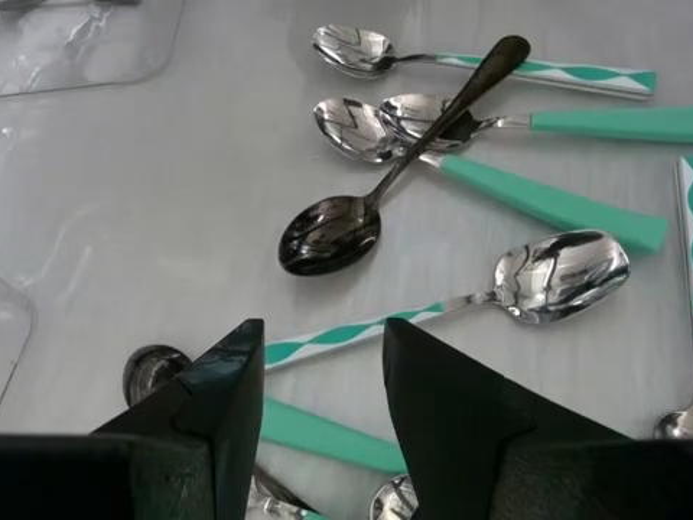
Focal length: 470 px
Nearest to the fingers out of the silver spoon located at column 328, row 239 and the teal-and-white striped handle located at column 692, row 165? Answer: The silver spoon
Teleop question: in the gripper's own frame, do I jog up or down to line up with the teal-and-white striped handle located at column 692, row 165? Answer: Up
